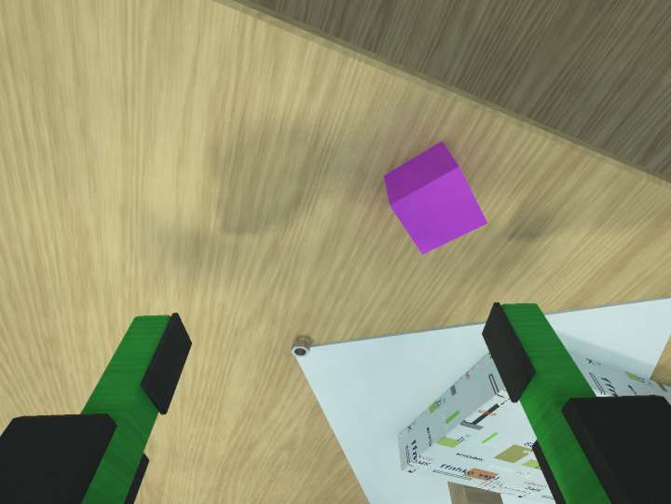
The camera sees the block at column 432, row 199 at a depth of 0.116 m.
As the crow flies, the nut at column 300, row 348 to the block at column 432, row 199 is 0.127 m.
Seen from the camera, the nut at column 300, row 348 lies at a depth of 0.202 m.
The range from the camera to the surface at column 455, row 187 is 0.113 m.
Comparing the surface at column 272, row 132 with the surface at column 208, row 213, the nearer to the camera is the surface at column 272, row 132.
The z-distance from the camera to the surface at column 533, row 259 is 0.160 m.
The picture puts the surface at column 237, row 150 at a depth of 0.135 m.
